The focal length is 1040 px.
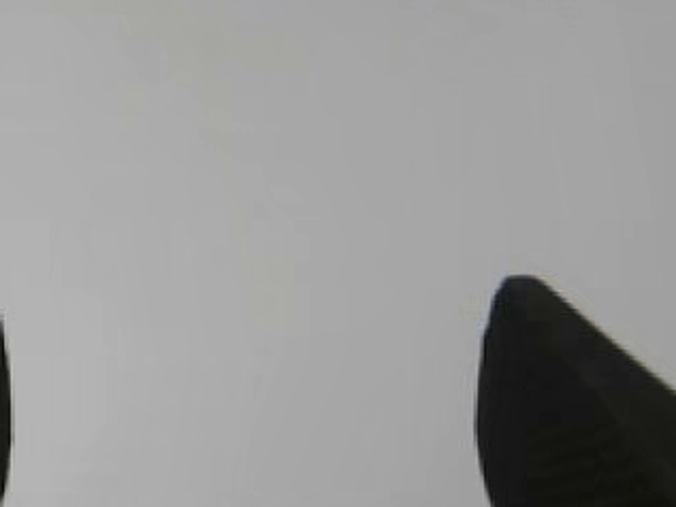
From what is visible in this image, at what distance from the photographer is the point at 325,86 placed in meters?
0.42

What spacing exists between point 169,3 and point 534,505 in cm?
37.8

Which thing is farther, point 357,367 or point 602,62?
point 602,62

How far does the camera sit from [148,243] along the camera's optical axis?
37.9cm

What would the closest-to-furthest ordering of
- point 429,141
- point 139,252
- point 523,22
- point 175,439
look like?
point 175,439, point 139,252, point 429,141, point 523,22

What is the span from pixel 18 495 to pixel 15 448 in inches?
0.60

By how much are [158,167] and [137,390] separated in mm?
93

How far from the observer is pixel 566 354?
4.04 inches

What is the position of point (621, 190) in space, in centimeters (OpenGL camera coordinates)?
(10.5, 2.4, -40.0)

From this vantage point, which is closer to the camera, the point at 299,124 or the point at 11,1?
the point at 299,124

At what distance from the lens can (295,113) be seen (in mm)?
416

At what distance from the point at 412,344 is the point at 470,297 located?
0.092ft

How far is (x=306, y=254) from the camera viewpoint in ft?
1.24

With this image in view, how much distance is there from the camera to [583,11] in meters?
0.45

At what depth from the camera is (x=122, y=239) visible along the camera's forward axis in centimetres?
38.0

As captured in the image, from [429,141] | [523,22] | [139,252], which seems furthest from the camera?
[523,22]

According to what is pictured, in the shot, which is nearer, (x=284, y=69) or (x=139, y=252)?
(x=139, y=252)

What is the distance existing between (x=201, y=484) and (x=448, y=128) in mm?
169

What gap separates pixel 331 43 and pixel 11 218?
151 mm

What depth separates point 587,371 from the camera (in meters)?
0.10

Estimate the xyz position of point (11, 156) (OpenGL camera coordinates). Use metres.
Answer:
(-0.128, 0.038, -0.401)

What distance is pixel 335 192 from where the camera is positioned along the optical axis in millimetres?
395

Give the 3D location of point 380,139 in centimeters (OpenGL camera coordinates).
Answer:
(1.7, 4.5, -41.0)
